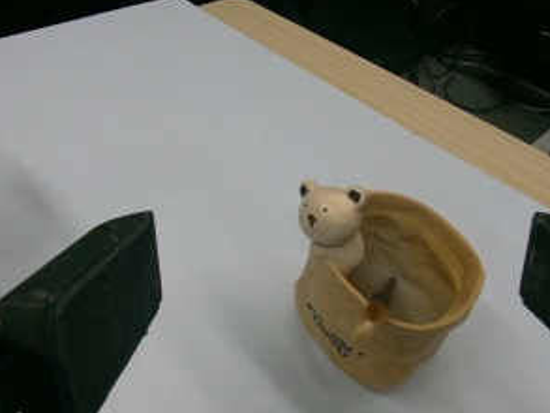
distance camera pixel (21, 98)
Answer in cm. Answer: 39.5 cm
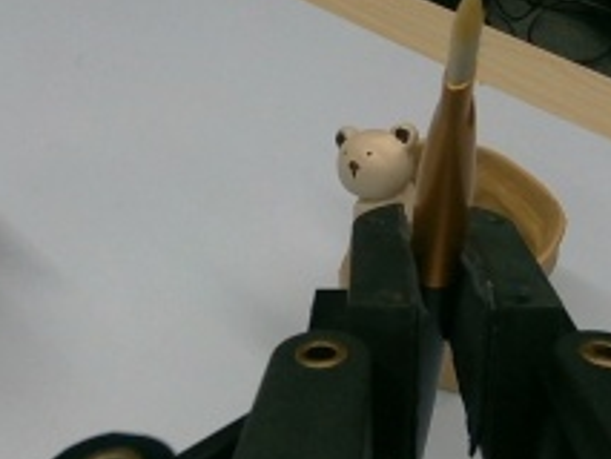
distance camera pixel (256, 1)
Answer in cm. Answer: 49.7 cm
